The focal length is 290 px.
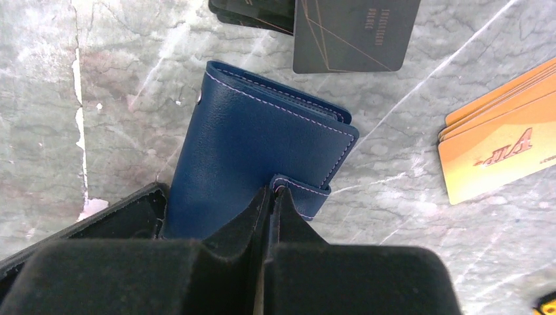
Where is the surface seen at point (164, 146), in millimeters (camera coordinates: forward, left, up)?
(139, 58, 5)

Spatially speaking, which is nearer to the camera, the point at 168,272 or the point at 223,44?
the point at 168,272

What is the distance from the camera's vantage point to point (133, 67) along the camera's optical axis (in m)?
0.117

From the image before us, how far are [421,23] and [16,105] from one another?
17.6 centimetres

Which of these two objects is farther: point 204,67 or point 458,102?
point 458,102

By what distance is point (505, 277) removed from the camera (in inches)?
10.03

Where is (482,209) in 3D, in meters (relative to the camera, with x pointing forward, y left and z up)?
(0.196, -0.139, -0.037)

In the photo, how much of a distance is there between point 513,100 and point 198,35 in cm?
15.6

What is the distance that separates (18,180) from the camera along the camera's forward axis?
0.140m

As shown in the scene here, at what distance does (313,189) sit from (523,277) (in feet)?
0.827

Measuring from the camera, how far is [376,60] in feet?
0.410

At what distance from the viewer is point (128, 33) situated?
4.31 inches

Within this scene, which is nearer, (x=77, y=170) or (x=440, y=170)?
(x=77, y=170)

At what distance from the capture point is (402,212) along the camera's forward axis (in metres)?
0.188

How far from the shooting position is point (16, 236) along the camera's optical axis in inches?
6.33

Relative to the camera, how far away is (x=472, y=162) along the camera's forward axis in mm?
163

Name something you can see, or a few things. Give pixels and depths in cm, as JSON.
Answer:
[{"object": "bench", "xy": [98, 98], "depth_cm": 12.2}, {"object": "folded card holder", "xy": [256, 144], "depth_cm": 13.3}]

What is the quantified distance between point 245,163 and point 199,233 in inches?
2.15
